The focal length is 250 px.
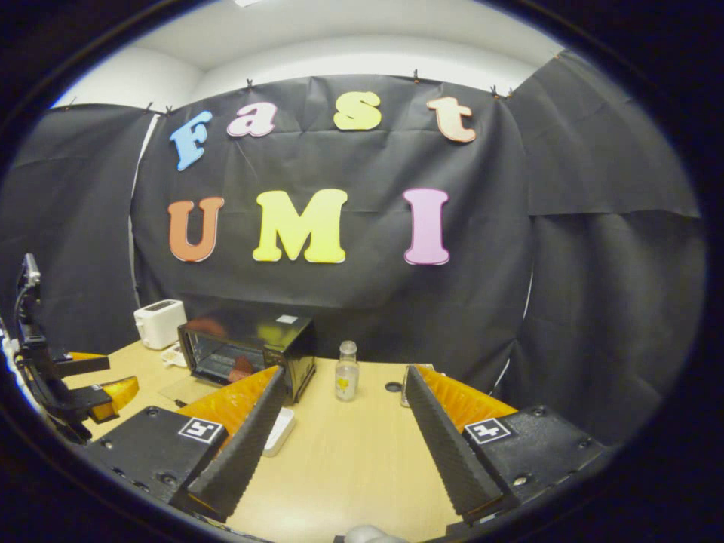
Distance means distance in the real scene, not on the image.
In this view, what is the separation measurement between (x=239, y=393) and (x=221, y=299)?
87.3 cm

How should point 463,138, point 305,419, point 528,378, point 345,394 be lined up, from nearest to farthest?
point 305,419
point 345,394
point 528,378
point 463,138

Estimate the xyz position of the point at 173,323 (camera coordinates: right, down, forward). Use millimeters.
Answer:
(-703, 218, 684)

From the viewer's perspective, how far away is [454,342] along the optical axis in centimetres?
82.2

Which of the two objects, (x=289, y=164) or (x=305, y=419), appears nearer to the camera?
(x=305, y=419)

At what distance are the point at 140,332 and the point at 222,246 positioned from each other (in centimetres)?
53.0

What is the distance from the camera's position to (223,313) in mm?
633

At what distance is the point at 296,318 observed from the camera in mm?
635

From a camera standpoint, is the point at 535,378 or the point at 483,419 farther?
the point at 535,378

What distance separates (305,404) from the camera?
505mm

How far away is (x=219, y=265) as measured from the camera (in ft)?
2.676

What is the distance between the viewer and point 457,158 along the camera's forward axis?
0.773 m

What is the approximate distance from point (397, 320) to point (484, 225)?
1.653ft

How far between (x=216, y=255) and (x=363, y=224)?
58.2cm

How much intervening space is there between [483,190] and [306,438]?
1016 mm

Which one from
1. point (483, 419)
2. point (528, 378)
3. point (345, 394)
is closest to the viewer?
point (483, 419)

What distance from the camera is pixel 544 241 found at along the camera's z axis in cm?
67.5

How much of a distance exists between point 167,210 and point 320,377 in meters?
1.006

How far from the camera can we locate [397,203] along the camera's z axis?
81.3 cm

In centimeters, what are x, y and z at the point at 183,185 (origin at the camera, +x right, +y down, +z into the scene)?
(-75.0, -42.8, 76.1)

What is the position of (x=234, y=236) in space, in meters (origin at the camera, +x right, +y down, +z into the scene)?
(-0.476, -0.154, 0.813)

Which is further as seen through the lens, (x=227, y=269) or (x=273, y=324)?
(x=227, y=269)

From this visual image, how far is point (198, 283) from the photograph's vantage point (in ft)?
2.663
